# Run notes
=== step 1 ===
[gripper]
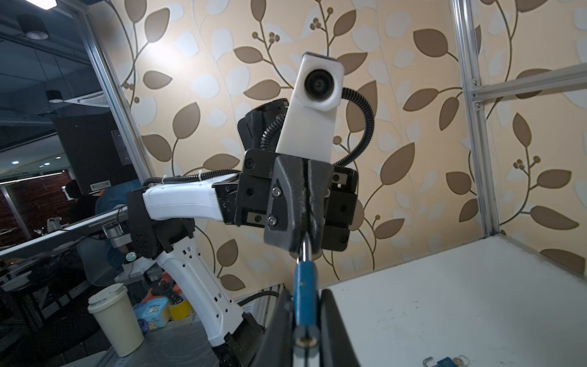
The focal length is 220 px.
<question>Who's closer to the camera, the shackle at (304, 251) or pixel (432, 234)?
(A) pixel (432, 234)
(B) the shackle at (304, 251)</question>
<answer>(B)</answer>
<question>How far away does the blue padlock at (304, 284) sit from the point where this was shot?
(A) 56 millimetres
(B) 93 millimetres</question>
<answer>(B)</answer>
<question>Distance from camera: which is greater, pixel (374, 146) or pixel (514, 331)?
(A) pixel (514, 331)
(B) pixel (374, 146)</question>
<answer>(B)</answer>
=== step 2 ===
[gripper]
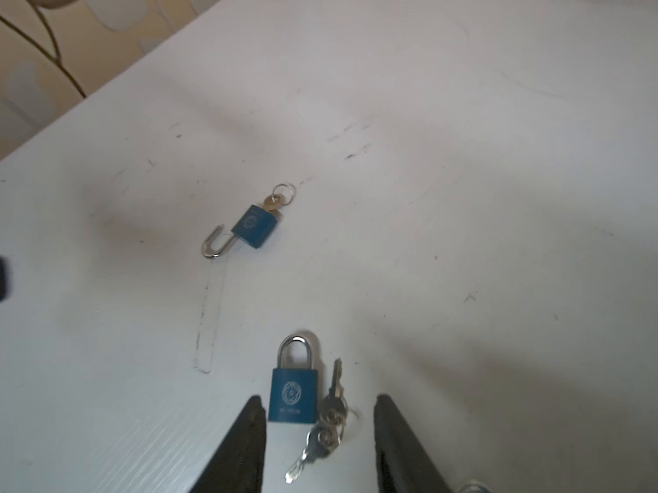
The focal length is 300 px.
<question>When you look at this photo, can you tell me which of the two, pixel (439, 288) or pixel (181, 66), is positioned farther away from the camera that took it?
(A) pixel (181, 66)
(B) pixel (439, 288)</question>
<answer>(A)</answer>
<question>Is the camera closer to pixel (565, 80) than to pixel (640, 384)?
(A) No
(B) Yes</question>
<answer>(A)</answer>
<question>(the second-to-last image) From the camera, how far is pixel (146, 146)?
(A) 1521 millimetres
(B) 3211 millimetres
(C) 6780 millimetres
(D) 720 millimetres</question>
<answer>(D)</answer>
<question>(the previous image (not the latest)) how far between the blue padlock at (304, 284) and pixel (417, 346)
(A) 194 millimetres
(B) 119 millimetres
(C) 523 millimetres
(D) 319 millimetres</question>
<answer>(C)</answer>
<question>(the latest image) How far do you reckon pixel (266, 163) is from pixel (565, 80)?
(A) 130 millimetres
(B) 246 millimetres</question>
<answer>(B)</answer>
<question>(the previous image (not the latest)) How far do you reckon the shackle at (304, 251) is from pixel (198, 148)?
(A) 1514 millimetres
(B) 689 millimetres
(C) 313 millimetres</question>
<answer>(B)</answer>
